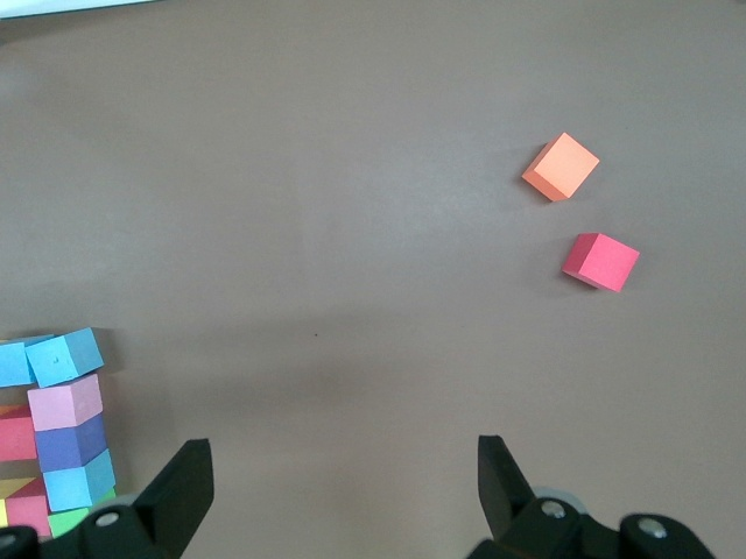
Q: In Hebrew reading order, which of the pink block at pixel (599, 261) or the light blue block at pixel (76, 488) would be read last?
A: the light blue block
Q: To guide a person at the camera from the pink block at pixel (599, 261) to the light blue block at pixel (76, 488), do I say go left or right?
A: left
